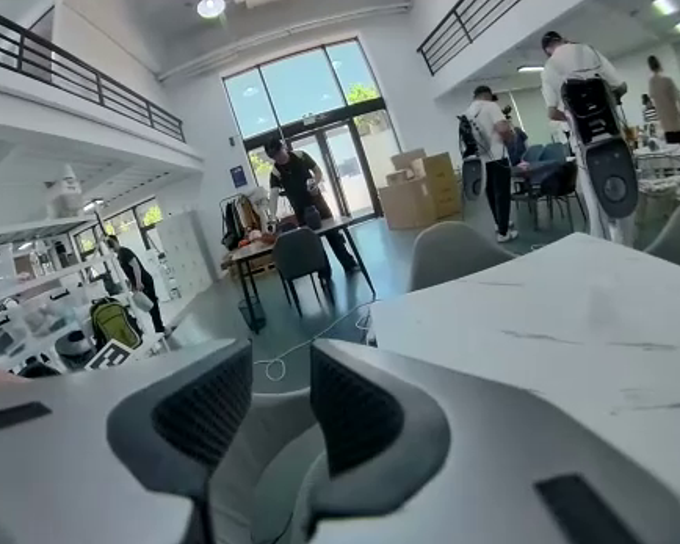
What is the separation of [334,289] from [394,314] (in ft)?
6.621

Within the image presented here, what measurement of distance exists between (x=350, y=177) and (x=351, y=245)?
129.17 inches

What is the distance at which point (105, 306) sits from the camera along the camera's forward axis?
3.714 feet

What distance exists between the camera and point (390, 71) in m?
4.001

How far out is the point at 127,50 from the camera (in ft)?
6.141

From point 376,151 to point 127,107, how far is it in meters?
4.784

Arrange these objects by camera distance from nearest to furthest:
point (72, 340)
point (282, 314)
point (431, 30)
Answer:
point (72, 340) → point (282, 314) → point (431, 30)

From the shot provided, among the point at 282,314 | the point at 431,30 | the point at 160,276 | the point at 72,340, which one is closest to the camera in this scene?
the point at 72,340

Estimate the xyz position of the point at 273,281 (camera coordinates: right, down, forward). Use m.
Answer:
(-0.943, 0.152, 3.337)

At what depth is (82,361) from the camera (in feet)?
3.906

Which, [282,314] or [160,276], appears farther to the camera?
[160,276]

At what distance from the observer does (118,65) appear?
5.755 feet

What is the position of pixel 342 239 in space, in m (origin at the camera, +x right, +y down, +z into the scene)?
(0.034, -0.386, 2.826)

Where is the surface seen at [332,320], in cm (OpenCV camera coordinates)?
(-5.3, 40.9, 203.6)

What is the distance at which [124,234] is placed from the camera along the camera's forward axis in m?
4.231

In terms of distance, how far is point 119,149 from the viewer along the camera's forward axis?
1.683m

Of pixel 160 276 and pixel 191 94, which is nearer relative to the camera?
pixel 191 94

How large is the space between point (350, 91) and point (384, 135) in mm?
1226

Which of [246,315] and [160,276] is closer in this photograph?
[246,315]

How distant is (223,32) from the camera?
282.6cm

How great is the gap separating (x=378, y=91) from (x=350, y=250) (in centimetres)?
384.6

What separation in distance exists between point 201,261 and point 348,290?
3561 mm

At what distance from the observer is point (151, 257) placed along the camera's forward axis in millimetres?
4461
